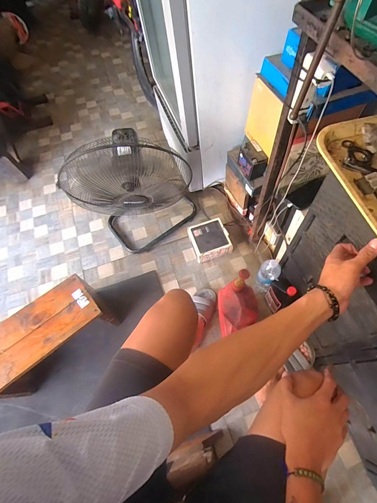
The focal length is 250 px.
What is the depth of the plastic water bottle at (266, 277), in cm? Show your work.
Opposite edges: (278, 262), (255, 286)
Physical size ≈ 13.9 cm
Apparent size = √((278 - 255)² + (286 - 262)²) = 33 px
Depth = focal length · physical size / apparent size = 250 · 13.9 / 33 = 105.3 cm
